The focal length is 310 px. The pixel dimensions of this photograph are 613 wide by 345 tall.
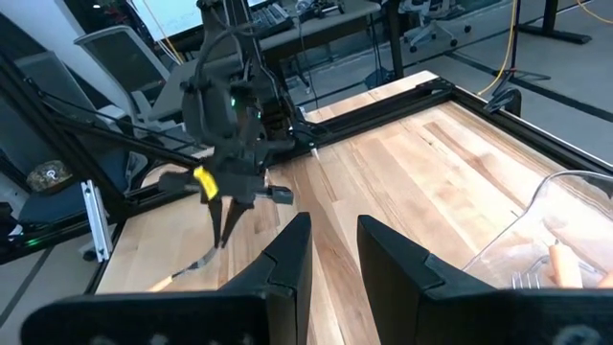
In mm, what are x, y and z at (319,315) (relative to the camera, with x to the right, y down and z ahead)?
(8, 166, 357)

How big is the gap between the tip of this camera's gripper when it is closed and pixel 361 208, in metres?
0.375

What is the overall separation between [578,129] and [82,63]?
3.760 metres

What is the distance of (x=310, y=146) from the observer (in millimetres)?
633

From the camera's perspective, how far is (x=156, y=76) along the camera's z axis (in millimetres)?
1873

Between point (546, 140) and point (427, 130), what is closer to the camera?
point (546, 140)

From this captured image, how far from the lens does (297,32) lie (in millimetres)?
934

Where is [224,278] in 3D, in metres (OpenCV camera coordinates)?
(-0.125, 0.152, 0.441)

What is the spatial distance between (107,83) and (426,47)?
123.73 inches

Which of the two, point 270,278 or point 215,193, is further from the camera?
point 215,193

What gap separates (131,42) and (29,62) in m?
0.472

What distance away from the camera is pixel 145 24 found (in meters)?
2.621

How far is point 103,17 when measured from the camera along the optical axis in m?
2.856

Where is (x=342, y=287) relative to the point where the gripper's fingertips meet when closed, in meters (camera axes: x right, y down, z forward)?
(0.026, 0.122, 0.268)

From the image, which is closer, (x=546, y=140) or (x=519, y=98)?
(x=546, y=140)

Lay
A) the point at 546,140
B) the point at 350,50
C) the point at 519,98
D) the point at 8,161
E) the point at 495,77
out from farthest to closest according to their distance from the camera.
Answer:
the point at 350,50 → the point at 495,77 → the point at 8,161 → the point at 519,98 → the point at 546,140

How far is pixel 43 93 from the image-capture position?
1.633 feet

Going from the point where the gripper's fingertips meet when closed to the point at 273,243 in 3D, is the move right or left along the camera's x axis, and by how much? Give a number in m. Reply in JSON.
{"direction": "left", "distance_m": 0.020}

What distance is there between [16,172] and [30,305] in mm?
771

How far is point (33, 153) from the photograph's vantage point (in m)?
1.581

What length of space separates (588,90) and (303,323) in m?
2.632

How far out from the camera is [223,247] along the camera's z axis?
489 millimetres

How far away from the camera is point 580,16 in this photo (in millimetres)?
2813

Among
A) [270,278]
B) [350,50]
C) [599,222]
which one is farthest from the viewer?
[350,50]

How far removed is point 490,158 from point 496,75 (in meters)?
2.390

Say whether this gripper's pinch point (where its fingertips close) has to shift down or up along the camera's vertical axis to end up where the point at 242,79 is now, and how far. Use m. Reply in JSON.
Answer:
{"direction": "up", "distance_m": 0.141}

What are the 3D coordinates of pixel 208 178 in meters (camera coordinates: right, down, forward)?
(-0.125, 0.008, 0.373)
